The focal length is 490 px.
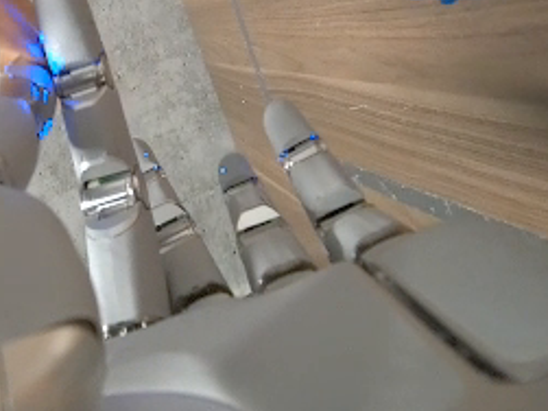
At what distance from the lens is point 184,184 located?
2.662ft

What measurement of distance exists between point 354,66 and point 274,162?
0.29 m

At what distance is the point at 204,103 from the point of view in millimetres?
791

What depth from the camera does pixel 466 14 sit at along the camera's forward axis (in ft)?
0.95

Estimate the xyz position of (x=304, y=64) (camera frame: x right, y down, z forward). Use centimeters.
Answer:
(2.4, -12.1, 47.6)

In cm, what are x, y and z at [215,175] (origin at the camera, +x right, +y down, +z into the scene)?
(-10.4, -4.6, 83.0)

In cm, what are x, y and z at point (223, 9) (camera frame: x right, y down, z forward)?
(-6.3, -22.0, 59.3)

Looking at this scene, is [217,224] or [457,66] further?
[217,224]

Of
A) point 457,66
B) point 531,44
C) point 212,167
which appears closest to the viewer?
point 531,44

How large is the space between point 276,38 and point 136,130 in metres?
0.34

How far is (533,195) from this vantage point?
0.31m

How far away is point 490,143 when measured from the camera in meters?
0.32

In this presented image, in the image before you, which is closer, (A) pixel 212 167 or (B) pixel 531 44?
(B) pixel 531 44

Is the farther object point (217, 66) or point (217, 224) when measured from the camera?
point (217, 224)

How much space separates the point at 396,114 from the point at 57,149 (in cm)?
55.5

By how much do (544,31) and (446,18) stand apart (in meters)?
0.06

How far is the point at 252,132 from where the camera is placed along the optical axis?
70.6 centimetres

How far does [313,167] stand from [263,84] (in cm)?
45.8

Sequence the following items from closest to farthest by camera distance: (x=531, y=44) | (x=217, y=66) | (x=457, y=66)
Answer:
(x=531, y=44), (x=457, y=66), (x=217, y=66)

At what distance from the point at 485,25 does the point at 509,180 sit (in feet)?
0.28

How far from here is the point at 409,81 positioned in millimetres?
357

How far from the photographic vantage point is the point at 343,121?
46.0cm

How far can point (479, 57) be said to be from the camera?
11.67 inches
